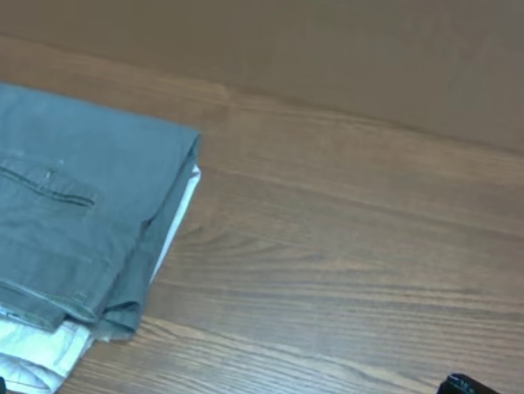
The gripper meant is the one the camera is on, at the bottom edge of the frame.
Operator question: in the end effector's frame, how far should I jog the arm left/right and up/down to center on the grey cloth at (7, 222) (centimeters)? left 20.0; down 10.6
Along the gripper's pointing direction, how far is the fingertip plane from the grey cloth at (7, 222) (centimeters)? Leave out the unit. 31.0
